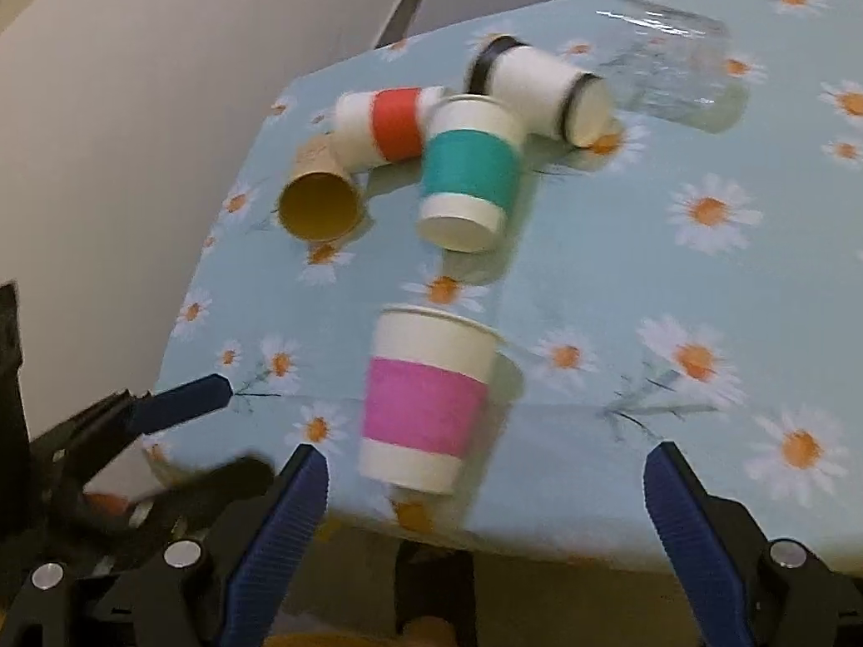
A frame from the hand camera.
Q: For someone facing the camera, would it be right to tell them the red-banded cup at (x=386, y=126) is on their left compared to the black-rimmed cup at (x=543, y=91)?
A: no
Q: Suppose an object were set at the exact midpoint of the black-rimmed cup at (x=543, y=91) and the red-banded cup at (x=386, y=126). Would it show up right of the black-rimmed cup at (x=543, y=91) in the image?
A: no
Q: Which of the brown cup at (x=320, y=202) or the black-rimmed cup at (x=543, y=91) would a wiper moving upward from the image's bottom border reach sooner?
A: the brown cup
